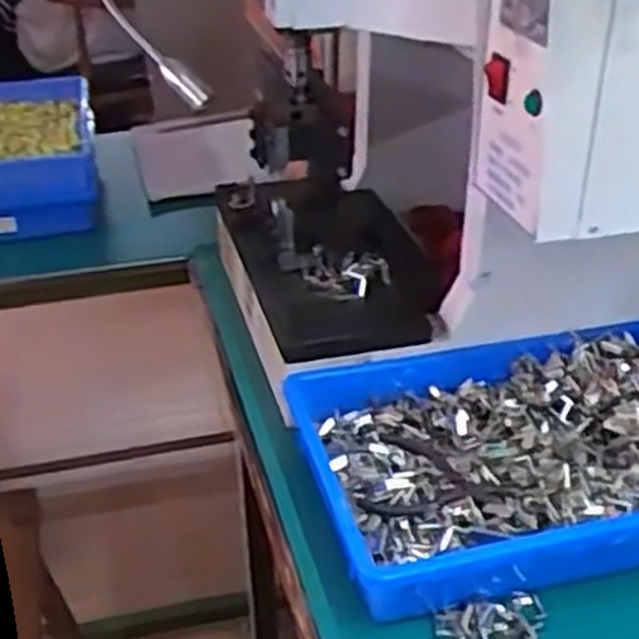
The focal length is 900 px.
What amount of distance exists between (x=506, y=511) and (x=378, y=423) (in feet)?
0.51

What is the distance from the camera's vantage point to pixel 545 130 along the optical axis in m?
0.61

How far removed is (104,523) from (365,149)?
100.1 cm

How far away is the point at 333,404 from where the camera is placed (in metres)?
0.78

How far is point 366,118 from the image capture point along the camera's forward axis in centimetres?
103.7

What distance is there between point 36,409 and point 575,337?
1.57 m

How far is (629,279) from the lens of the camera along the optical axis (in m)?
0.82

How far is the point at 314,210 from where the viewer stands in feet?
3.19

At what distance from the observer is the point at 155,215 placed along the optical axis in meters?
1.22

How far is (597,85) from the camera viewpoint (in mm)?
578

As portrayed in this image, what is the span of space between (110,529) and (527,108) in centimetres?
134.9

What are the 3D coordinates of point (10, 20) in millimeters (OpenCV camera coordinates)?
(-925, -895, 2699)

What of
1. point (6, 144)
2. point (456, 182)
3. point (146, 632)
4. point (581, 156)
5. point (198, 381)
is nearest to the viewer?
point (581, 156)

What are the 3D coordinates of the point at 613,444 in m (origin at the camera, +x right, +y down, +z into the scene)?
(0.244, 0.104, 0.756)

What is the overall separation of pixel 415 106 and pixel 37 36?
1.98 m

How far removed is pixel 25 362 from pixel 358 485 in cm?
157.7

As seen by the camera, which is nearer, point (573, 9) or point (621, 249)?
point (573, 9)

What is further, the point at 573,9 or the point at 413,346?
the point at 413,346

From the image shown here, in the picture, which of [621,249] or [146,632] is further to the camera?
[146,632]

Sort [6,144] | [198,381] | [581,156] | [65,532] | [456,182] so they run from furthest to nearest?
[198,381]
[65,532]
[6,144]
[456,182]
[581,156]

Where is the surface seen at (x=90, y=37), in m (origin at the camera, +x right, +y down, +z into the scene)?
(-0.655, -0.807, 2.581)

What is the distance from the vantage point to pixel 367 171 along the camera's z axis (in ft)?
3.53

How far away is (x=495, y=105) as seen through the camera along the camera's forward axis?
657 mm
